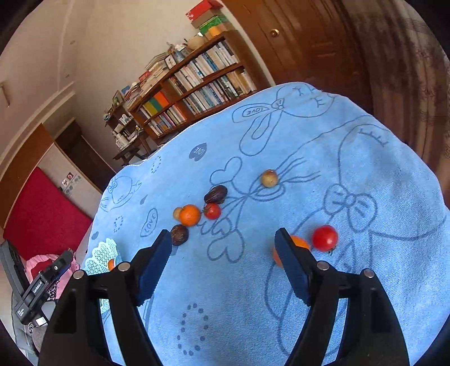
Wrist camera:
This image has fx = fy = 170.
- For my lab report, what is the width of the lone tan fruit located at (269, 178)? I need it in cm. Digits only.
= 2.8
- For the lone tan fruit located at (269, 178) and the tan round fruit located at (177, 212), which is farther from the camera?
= tan round fruit
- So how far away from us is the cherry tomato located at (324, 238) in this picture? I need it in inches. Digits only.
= 5.8
